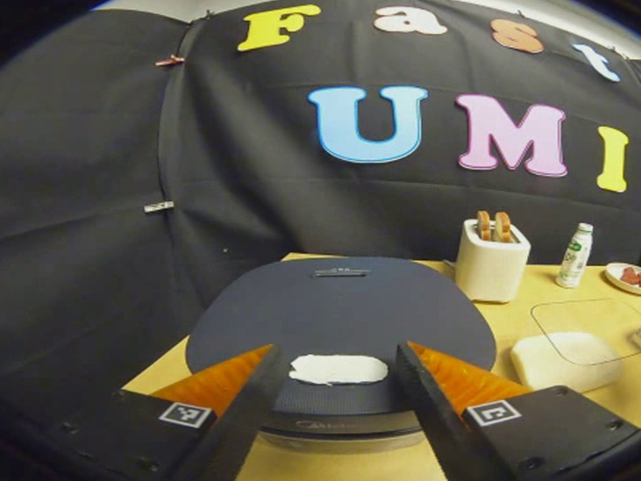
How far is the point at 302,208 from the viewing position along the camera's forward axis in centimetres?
87.0

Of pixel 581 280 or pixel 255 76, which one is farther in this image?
pixel 255 76

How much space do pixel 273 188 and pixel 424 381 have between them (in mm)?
814

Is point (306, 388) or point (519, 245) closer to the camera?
point (306, 388)

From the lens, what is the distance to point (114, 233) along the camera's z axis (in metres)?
0.740

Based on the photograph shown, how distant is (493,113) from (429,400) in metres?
0.850

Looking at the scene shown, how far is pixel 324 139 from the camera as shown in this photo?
0.792 m

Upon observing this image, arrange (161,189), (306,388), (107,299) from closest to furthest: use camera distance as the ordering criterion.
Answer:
(306,388) → (107,299) → (161,189)

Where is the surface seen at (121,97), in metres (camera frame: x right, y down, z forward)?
(-0.653, -0.524, 0.637)

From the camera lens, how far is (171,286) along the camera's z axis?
976 mm

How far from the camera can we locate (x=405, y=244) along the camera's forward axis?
86.5 cm

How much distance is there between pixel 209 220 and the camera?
0.938 meters

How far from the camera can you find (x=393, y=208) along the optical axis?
32.46 inches

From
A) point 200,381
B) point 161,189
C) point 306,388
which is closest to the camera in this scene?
point 200,381

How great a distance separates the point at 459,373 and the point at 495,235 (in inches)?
20.84

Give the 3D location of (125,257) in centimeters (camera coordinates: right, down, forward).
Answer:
(-65.1, 6.0, 78.7)

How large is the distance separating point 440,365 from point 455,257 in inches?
31.46

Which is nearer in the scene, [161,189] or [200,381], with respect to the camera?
[200,381]

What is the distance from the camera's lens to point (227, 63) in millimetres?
740

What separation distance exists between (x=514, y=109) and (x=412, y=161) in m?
0.375

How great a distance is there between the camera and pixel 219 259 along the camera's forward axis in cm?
99.2

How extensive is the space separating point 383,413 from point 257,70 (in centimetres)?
97.6

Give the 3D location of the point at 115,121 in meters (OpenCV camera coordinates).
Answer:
(-0.656, -0.431, 0.652)
